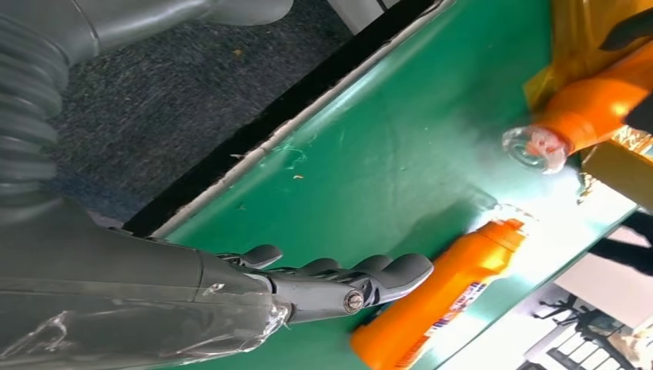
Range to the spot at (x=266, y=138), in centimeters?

28.8

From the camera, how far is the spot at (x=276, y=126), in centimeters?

29.0

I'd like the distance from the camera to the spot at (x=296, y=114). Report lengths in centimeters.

28.8

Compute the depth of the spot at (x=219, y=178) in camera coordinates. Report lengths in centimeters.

28.7

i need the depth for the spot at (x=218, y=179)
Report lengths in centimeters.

28.7

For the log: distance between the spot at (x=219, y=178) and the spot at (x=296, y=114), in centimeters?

8.3

